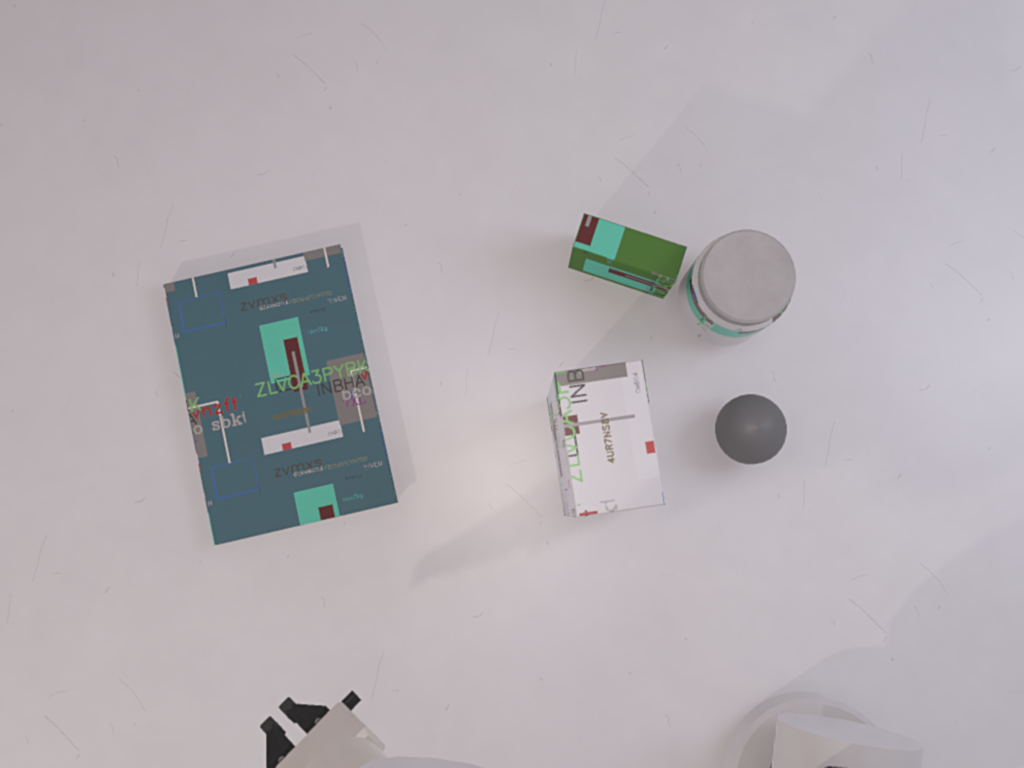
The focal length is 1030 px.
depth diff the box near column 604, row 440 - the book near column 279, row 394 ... -0.162 meters
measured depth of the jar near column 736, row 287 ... 0.771 meters
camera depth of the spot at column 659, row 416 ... 0.860 meters
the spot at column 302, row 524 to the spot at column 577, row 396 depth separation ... 0.146 meters
